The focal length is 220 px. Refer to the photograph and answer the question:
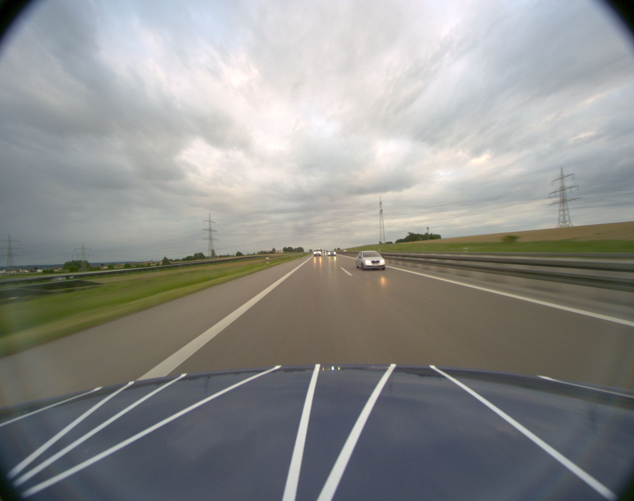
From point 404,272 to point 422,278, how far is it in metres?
2.51

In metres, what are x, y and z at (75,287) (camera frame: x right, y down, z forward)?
(-61.60, 9.37, 57.19)

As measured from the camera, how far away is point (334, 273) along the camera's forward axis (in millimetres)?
15239

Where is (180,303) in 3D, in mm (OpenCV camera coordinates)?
(-4718, 1840, 7686)

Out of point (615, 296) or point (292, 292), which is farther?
point (292, 292)

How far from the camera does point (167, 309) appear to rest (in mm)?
6998

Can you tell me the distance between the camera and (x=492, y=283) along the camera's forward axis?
928cm

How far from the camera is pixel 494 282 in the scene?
9317 millimetres

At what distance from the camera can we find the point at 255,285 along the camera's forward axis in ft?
36.6

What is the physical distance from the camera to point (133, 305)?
8117 millimetres

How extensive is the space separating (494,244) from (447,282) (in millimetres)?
37369

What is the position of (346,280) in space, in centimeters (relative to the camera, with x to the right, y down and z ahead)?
(158, 159, 1176)

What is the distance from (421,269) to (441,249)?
122 feet

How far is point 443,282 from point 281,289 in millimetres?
7327

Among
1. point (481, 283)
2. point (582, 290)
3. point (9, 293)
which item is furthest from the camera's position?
point (9, 293)

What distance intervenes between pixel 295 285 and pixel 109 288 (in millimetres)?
45876

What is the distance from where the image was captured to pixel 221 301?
7800mm

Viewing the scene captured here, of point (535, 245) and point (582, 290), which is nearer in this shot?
point (582, 290)

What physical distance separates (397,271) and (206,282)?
12.4 m

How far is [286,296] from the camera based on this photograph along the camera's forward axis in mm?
8346

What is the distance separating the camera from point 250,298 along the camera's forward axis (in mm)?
8067

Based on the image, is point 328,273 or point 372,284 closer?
point 372,284

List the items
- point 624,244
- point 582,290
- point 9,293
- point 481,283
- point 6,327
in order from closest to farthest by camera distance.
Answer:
point 6,327, point 582,290, point 481,283, point 624,244, point 9,293
